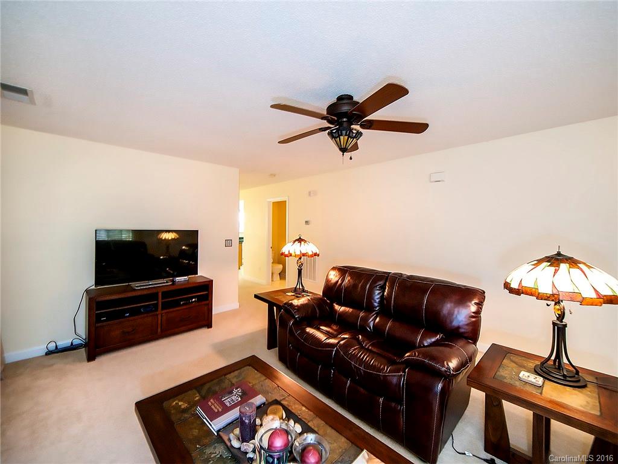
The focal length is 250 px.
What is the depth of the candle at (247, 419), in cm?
109.9
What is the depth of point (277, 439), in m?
0.909
